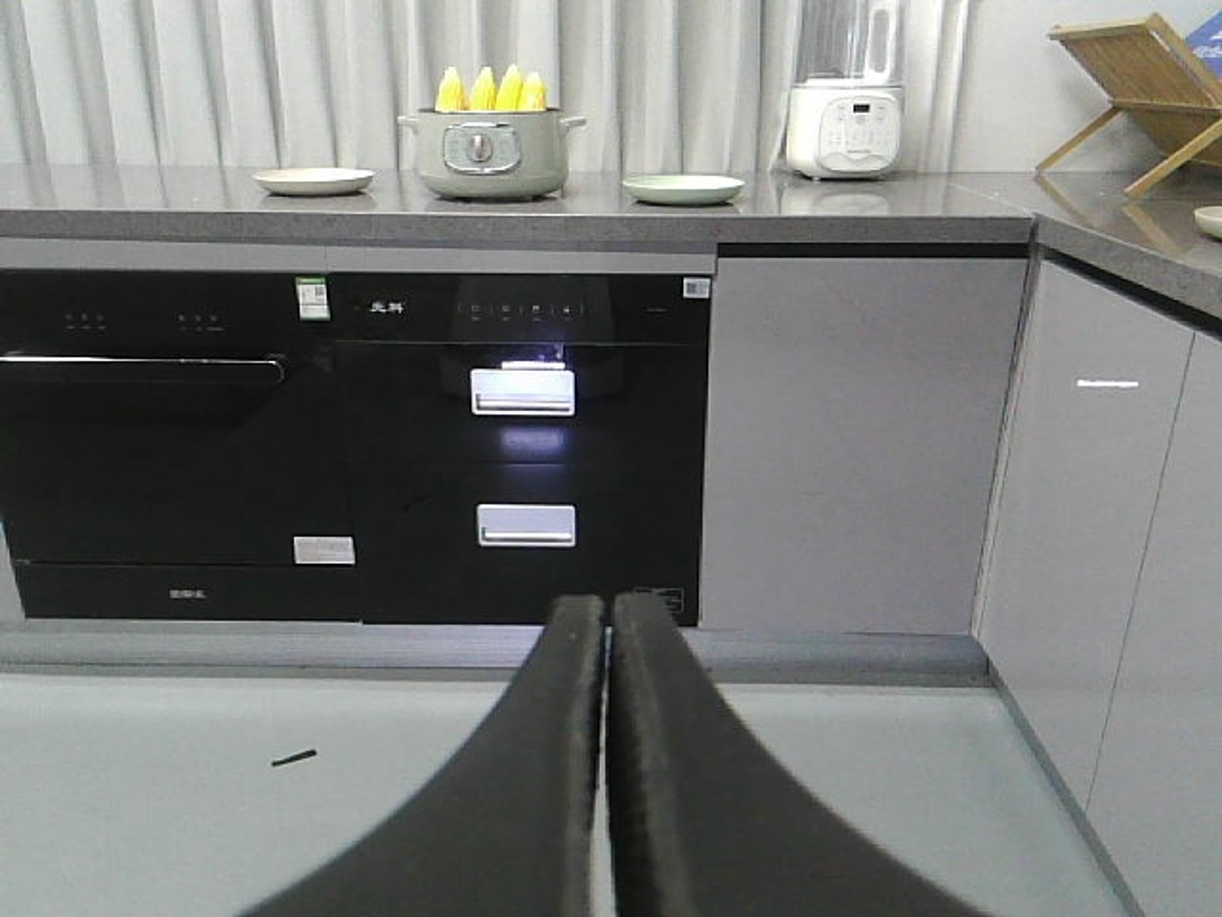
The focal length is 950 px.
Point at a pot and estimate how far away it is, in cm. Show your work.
Position in the image: (472, 153)
Opposite edges: (417, 153), (566, 153)
Apparent size = 566 − 417 = 149 px
Physical size ≈ 23.6 cm
Distance from the camera = focal length × physical size / apparent size = 950 × 23.6 / 149 = 150.5 cm
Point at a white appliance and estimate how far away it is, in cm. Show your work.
Position in the image: (846, 104)
Opposite edges: (795, 87), (902, 89)
Apparent size = √((902 − 795)² + (89 − 87)²) = 107 px
Physical size ≈ 19.1 cm
Distance from the camera = focal length × physical size / apparent size = 950 × 19.1 / 107 = 169.6 cm
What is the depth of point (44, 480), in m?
1.58
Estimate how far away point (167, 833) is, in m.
1.36
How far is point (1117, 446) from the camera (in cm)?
115.2
